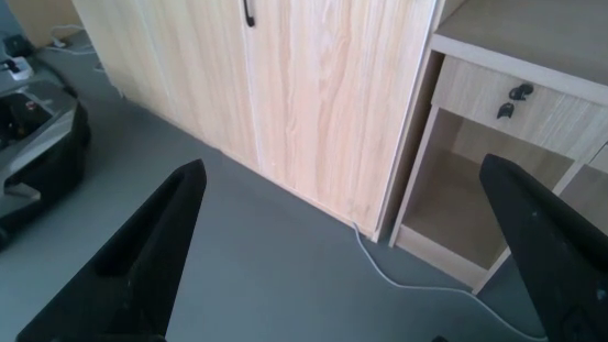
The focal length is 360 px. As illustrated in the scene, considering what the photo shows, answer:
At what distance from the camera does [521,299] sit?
1.013 metres

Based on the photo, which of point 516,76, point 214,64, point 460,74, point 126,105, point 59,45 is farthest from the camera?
point 59,45

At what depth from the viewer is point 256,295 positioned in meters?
1.041

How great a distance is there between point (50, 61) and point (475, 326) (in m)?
2.076

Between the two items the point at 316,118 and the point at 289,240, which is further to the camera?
the point at 289,240

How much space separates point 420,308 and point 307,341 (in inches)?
13.14

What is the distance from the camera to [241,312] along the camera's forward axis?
3.320 ft

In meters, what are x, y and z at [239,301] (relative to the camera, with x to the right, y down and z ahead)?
(-0.186, 0.378, 1.030)

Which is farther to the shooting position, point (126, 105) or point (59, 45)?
point (59, 45)

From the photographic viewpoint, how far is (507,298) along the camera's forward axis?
3.348 feet

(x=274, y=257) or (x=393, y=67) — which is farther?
(x=274, y=257)

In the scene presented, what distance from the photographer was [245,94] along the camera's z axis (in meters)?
1.028

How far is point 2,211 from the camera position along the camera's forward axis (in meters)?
1.023

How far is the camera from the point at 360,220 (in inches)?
42.37

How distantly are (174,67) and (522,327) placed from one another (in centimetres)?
127.3

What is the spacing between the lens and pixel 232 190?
50.09 inches

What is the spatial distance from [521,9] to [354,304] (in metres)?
0.815

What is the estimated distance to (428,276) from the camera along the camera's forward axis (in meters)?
1.068

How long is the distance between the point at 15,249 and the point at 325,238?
38.30 inches

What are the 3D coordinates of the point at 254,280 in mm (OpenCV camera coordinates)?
(-147, 330, 1070)

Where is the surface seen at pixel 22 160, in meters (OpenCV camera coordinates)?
(-0.813, -0.031, 1.053)

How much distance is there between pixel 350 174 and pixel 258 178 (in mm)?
432

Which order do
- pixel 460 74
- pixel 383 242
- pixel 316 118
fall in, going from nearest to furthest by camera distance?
1. pixel 460 74
2. pixel 316 118
3. pixel 383 242
